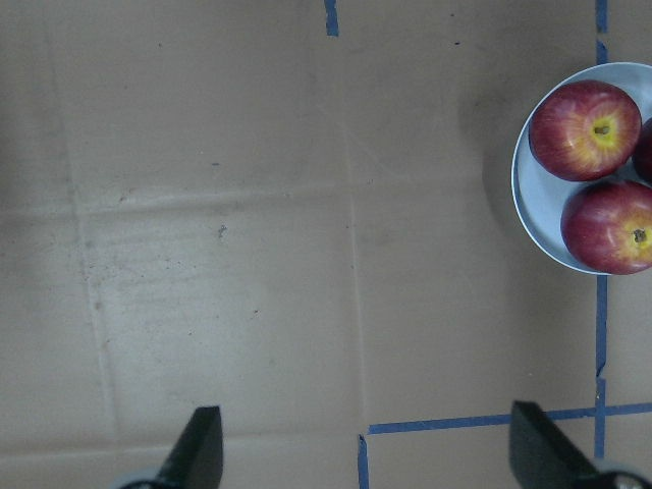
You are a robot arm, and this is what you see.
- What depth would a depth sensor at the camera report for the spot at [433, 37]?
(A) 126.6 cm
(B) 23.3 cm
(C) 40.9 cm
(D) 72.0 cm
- C
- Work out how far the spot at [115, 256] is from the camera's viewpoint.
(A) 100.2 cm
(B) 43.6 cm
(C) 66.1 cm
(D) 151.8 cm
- B
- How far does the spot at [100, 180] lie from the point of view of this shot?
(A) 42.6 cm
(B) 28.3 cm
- A
